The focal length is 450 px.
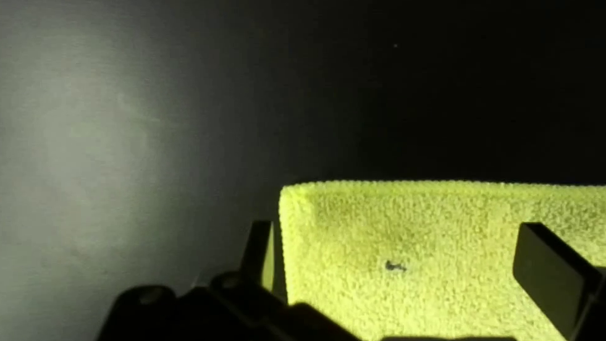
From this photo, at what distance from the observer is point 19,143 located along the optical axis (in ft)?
0.65

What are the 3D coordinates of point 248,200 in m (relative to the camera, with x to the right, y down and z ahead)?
(-0.023, 0.013, 0.193)

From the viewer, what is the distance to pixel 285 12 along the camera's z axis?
0.17 metres

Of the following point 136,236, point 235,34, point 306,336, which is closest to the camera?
point 306,336

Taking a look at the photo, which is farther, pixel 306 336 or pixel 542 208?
pixel 542 208

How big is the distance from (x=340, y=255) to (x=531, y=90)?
0.10 m

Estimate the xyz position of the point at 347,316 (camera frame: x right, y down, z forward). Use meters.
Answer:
(0.020, 0.064, 0.198)

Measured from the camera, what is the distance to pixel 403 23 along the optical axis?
163 millimetres

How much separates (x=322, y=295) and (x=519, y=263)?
0.08 metres

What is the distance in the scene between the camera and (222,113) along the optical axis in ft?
0.60

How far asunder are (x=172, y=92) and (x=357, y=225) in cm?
9.2

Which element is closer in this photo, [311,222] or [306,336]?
[306,336]

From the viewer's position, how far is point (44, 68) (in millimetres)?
187

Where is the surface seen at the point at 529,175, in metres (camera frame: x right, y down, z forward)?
(0.087, 0.002, 0.174)

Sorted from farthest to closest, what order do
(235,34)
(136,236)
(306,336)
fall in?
1. (136,236)
2. (235,34)
3. (306,336)

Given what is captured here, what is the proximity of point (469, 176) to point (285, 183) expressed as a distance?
0.241 feet

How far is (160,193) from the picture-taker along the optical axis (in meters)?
0.20

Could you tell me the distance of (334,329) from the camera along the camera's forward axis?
0.09 m

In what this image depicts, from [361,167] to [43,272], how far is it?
15.7cm

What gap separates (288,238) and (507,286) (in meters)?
0.09

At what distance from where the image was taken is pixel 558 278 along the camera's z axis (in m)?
0.13

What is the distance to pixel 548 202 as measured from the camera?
0.571 ft

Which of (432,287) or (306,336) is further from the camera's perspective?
(432,287)
